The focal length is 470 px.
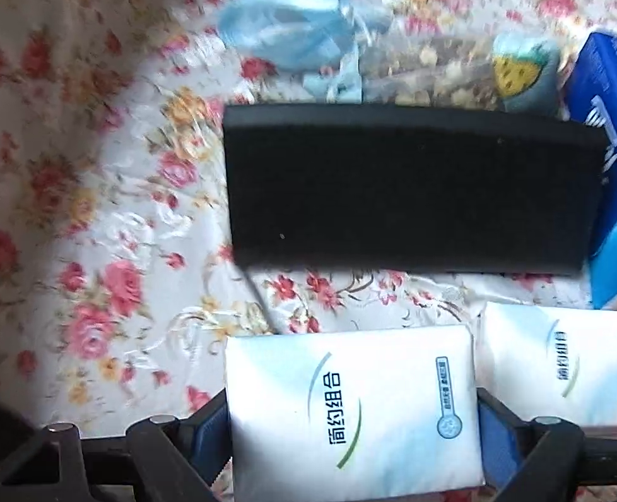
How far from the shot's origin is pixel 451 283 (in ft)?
0.675

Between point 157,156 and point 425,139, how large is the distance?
0.151 metres

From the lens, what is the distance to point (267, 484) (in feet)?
0.376

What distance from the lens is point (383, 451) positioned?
0.115m

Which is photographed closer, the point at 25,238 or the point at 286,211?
the point at 286,211

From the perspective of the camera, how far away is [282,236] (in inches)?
7.82

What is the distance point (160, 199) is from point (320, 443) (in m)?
0.165

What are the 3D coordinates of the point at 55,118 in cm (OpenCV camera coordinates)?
(-15.2, -8.1, 24.5)

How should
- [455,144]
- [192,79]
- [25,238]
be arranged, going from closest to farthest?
1. [455,144]
2. [25,238]
3. [192,79]

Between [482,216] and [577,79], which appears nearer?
[482,216]

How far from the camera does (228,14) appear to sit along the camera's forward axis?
0.246 m

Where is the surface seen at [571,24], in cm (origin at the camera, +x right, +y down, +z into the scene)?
(19.5, -18.0, 29.2)

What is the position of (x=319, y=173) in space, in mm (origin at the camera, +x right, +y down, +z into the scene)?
(4, -30, 185)

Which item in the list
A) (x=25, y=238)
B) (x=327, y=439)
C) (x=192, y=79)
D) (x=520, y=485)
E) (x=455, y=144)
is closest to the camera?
(x=520, y=485)

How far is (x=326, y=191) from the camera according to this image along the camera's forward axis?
188mm

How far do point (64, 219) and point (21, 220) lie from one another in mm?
26

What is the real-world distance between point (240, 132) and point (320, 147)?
0.105ft

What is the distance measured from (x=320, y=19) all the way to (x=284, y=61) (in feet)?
0.112

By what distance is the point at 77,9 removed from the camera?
0.248m

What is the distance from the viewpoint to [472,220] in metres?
0.188

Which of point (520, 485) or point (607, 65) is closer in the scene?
point (520, 485)

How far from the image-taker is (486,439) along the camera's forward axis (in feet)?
0.376

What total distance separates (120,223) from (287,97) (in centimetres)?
11.6
